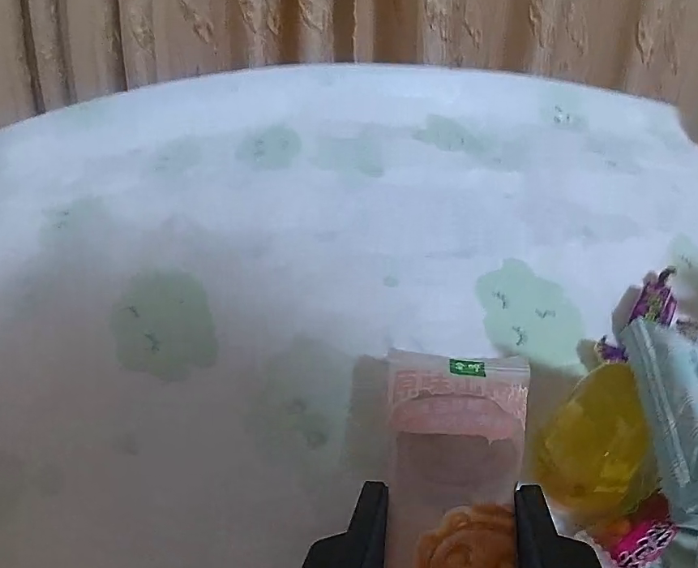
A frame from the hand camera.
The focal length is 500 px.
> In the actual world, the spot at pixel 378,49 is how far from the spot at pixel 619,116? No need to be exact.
Estimated: 52 centimetres.
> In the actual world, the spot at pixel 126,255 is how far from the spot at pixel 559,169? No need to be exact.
Estimated: 27 centimetres.
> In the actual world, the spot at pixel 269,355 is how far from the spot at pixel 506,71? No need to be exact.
Estimated: 82 centimetres.
